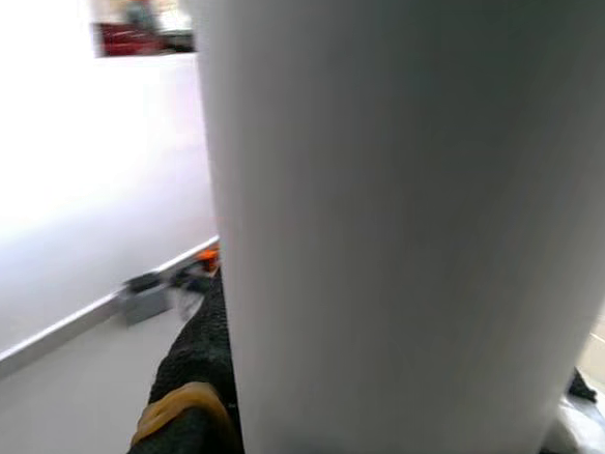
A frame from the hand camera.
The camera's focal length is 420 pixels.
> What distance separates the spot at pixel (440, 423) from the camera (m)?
0.055 metres
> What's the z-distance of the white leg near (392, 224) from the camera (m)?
0.046 metres
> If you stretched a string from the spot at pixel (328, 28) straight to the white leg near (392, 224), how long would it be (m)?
0.022 metres
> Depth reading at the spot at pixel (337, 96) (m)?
0.045 metres
